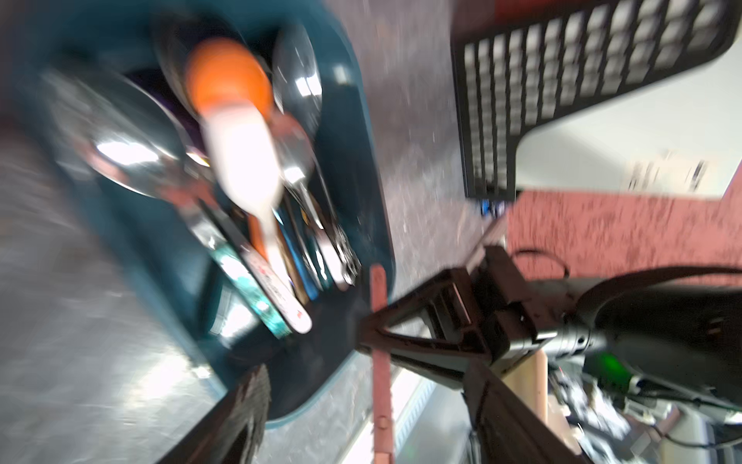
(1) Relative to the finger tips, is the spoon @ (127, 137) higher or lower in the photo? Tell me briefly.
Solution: The spoon @ (127, 137) is higher in the photo.
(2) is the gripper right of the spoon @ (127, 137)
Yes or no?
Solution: yes
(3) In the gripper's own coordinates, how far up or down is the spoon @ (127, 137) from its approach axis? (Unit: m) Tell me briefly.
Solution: About 0.070 metres up.
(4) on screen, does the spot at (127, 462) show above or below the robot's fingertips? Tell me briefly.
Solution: The spot at (127, 462) appears below the robot's fingertips in the photo.
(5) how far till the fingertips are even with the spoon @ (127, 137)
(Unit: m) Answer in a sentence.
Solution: The spoon @ (127, 137) is 0.060 metres ahead.
